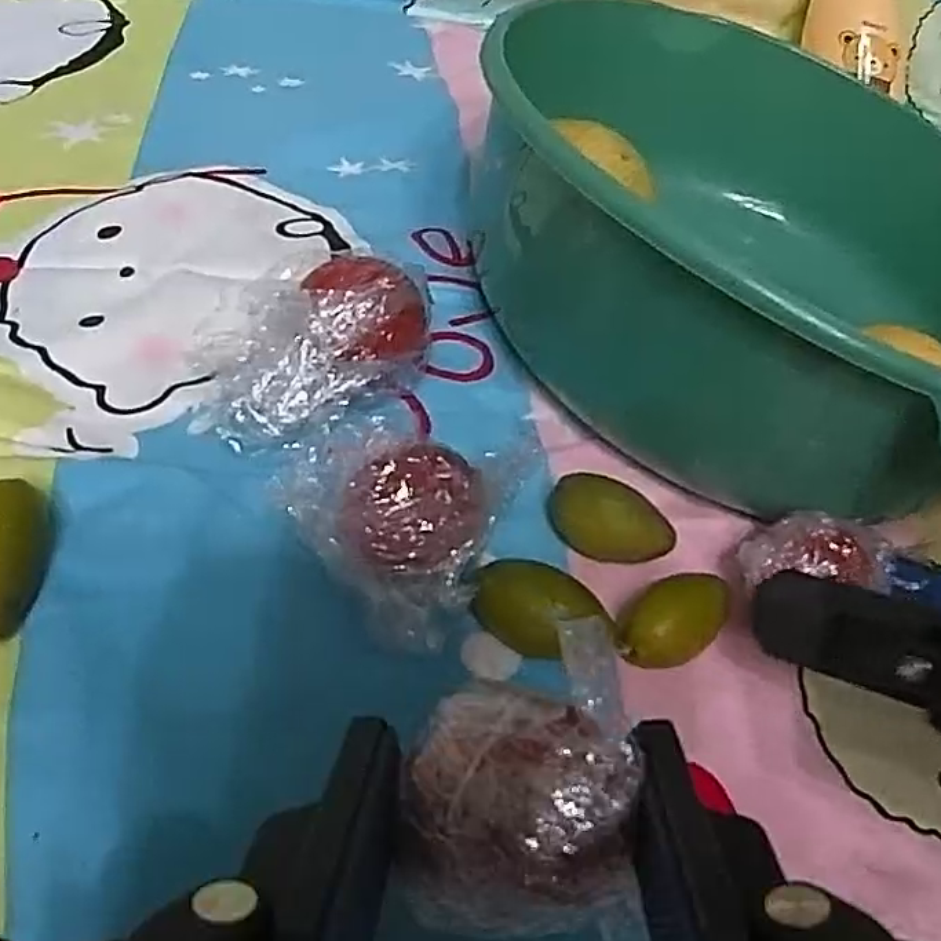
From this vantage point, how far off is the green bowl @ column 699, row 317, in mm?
About 170 mm.

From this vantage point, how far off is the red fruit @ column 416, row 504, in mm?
About 164 mm.

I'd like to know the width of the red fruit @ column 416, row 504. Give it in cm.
Around 3.0 cm, I'd say.

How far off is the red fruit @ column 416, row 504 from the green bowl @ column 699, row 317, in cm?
It's about 7.0 cm.

